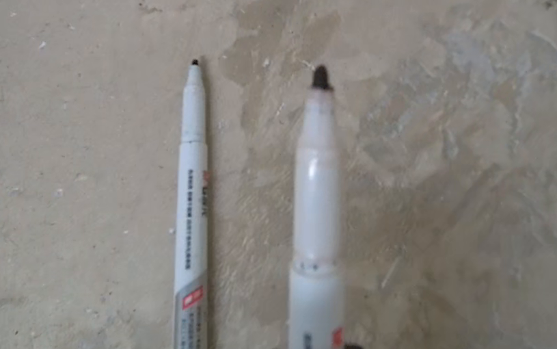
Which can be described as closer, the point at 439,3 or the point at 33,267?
the point at 439,3

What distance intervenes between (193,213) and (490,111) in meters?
0.101

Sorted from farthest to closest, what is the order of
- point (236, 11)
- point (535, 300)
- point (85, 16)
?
point (85, 16) > point (236, 11) > point (535, 300)

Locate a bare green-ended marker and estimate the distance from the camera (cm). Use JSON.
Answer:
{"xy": [192, 278], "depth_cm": 15.3}

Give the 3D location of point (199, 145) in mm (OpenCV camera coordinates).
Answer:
(-27, -10, 164)

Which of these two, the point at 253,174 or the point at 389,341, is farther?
the point at 253,174

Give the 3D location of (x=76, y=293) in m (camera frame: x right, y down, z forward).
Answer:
(-0.072, 0.039, 0.176)

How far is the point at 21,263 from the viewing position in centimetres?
18.6

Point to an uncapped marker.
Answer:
[315,193]

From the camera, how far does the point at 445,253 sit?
140 mm

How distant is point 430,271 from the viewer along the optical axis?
5.53 inches

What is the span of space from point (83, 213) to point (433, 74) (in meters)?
0.137

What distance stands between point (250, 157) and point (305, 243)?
0.283 feet

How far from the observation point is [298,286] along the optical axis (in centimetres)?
8.3

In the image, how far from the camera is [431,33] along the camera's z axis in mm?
154

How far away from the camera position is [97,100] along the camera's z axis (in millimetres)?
191

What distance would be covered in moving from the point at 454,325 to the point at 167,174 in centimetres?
10.7

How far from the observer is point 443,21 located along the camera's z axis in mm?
154

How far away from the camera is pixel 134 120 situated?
184mm
